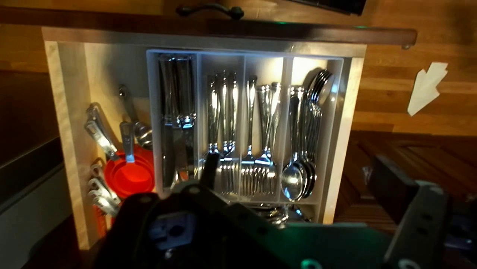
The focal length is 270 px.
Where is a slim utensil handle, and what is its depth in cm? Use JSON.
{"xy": [91, 127], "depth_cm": 44.6}
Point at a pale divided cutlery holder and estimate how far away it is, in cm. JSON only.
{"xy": [288, 69], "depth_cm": 43.3}
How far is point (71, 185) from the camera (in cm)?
43.7
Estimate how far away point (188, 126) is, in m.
0.458
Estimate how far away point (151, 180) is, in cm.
47.7
